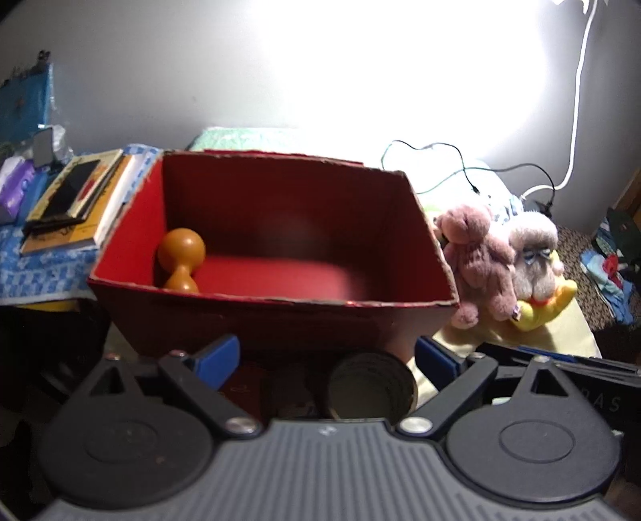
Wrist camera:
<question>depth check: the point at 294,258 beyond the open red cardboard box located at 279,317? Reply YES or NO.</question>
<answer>YES</answer>
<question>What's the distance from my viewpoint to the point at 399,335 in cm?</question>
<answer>Depth: 24.1 centimetres.</answer>
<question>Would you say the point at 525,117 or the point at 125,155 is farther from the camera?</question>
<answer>My answer is the point at 525,117.</answer>
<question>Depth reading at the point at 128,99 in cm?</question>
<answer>That's 49.2 centimetres.</answer>
